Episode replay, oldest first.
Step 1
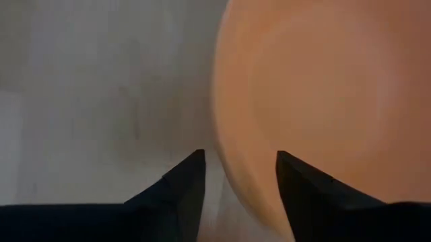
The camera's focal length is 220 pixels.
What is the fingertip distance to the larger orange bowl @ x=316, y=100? 78 millimetres
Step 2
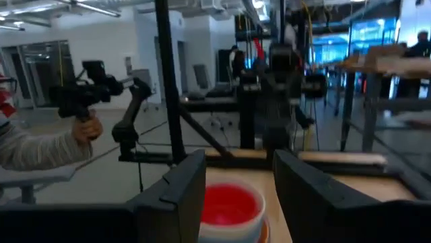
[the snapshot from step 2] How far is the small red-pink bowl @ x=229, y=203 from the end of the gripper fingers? 332 millimetres
